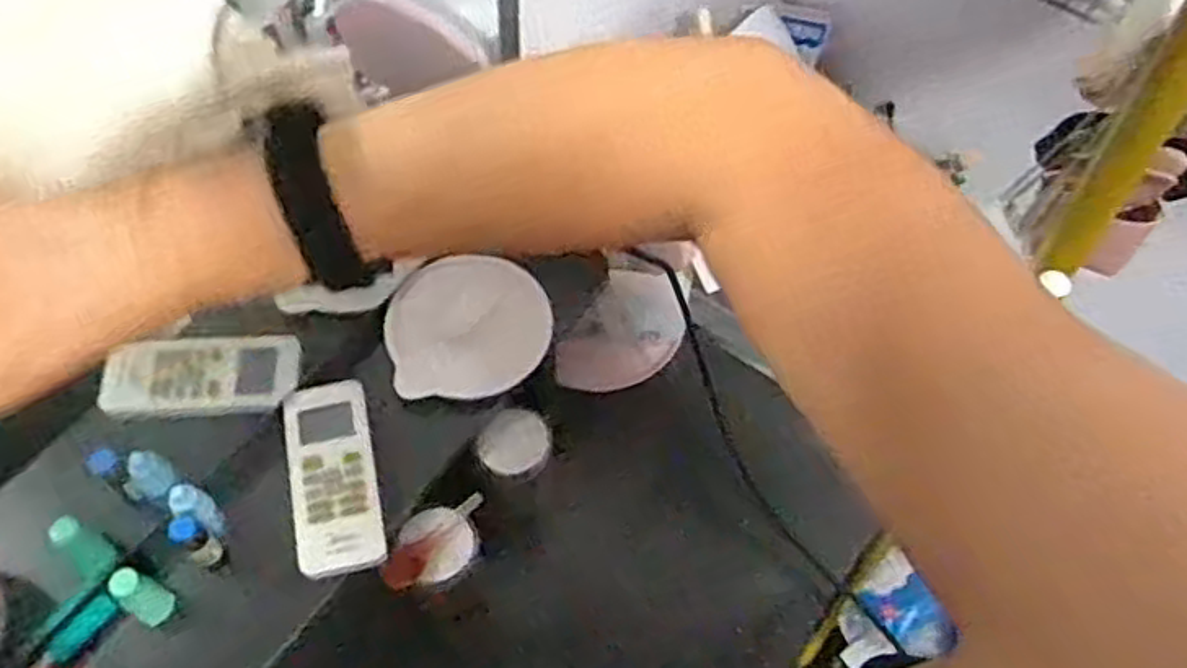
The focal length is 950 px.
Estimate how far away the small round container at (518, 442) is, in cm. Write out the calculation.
Edge pixels: (475, 442), (552, 442)
Actual size: about 5.5 cm
Apparent size = 552 - 475 = 77 px
Depth = focal length * actual size / apparent size = 950 * 5.5 / 77 = 67.9 cm
